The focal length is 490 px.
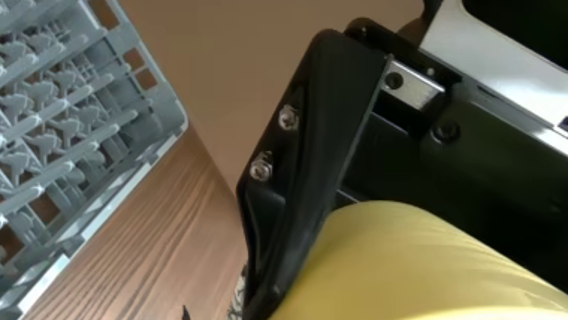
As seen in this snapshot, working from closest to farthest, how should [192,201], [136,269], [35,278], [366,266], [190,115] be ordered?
1. [366,266]
2. [35,278]
3. [136,269]
4. [192,201]
5. [190,115]

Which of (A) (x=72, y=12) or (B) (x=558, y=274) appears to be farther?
(A) (x=72, y=12)

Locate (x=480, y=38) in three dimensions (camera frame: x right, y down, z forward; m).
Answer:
(0.058, -0.036, 0.148)

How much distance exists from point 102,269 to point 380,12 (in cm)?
56.6

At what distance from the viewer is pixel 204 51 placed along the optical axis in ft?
2.78

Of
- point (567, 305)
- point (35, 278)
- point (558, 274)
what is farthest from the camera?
point (35, 278)

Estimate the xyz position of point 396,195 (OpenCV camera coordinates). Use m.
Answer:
(0.037, 0.012, 0.162)

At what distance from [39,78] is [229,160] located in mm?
423

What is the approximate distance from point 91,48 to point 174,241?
30.1 cm

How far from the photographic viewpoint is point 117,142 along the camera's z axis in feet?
2.13

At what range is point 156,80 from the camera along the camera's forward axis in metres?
0.69

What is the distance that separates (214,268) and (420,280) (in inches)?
29.31

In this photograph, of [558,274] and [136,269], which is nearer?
[558,274]

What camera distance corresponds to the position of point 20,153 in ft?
1.61

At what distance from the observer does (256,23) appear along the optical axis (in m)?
0.82

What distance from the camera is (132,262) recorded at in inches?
24.39

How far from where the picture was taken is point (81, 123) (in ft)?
1.96

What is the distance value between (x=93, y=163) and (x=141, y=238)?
127mm

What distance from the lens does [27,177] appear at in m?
0.51

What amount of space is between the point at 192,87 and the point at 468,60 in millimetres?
760

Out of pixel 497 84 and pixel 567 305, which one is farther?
pixel 497 84

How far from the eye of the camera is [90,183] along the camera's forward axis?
1.915 feet

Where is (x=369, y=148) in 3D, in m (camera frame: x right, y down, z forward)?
(0.028, -0.004, 0.159)
